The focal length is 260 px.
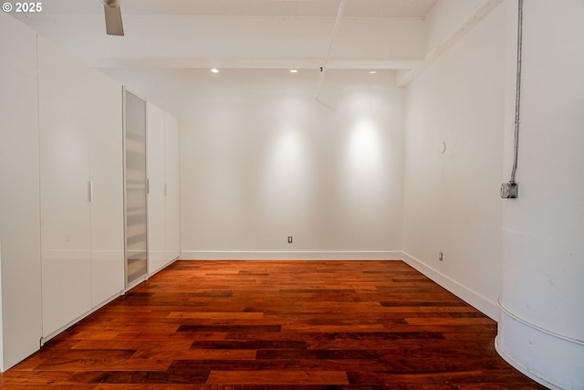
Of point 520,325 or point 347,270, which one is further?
point 347,270

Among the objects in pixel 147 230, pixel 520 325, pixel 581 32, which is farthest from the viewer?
pixel 147 230

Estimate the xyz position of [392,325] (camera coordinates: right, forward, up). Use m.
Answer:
(0.91, 2.39, -1.18)

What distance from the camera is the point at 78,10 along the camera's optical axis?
3.36m

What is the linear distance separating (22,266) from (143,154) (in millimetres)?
1931

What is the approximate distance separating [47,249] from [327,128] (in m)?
3.88

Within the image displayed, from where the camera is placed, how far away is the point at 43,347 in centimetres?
206

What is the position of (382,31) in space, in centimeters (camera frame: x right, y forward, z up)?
(120, 351, 217)

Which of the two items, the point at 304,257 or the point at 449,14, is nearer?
the point at 449,14

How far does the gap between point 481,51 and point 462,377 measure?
2946 millimetres

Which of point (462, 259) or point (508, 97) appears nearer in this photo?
point (508, 97)

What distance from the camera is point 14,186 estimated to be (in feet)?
5.93

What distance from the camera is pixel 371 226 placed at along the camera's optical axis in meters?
4.61

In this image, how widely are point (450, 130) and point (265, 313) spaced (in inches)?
119

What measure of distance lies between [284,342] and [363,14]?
389 centimetres

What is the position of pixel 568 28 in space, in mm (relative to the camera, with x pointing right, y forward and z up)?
(1660, 1587, 996)

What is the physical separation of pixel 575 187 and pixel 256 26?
141 inches

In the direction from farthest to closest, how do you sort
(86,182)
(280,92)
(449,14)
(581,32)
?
(280,92), (449,14), (86,182), (581,32)

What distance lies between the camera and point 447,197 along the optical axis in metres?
3.29

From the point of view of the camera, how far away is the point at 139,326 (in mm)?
2383

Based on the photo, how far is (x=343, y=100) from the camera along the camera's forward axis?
456cm

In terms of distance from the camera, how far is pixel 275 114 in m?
4.55

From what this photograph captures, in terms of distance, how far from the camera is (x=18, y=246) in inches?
72.4
